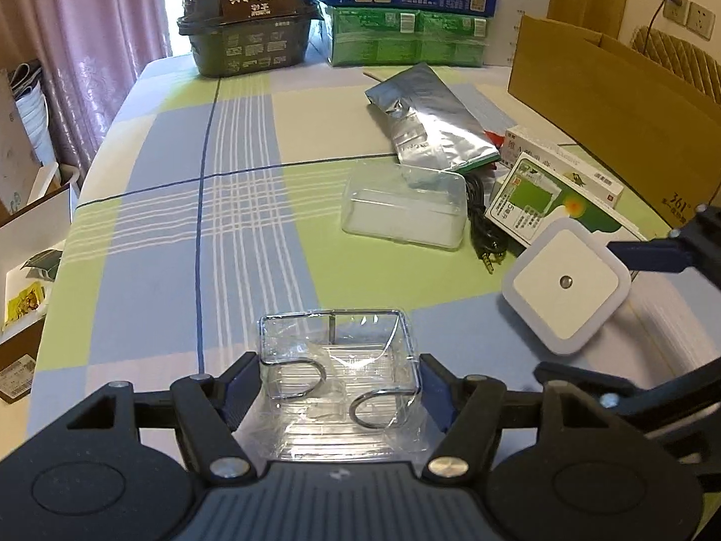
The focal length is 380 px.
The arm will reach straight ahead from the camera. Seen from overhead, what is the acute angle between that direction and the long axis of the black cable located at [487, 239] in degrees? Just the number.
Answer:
8
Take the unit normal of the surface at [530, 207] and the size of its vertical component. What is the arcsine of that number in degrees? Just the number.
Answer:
33
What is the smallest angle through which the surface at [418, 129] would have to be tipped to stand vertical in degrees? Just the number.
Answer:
52
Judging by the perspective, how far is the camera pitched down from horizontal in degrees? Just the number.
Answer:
49
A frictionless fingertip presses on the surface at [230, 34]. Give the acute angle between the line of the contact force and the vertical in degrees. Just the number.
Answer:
76
